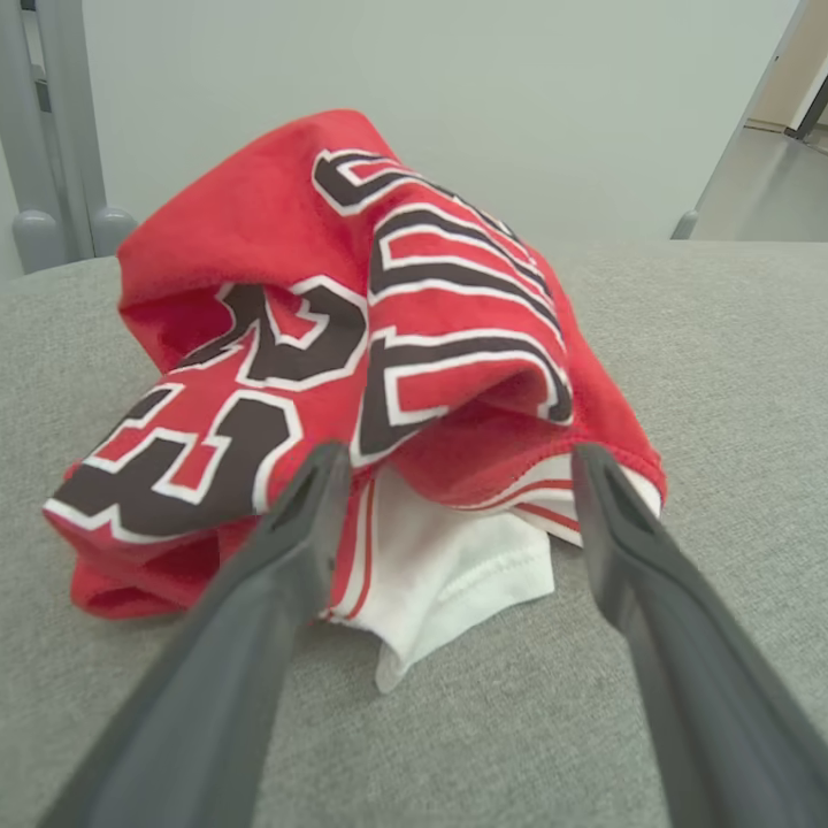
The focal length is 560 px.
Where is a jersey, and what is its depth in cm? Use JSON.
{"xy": [349, 346], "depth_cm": 14.0}
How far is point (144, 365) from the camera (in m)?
0.245
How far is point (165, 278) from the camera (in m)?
0.161
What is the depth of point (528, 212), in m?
0.833
